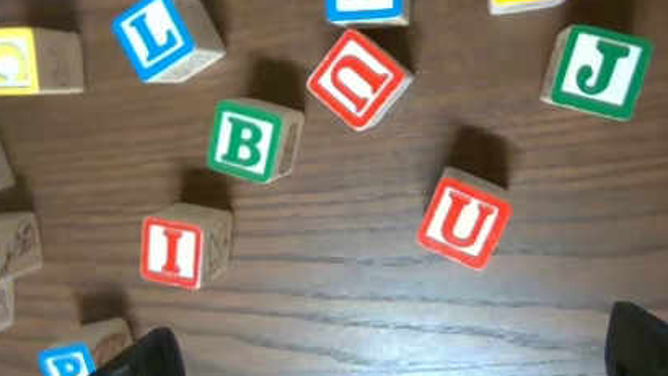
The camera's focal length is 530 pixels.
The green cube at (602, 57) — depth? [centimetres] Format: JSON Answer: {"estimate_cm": 19.2}
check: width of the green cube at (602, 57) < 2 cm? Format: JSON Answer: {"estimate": false}
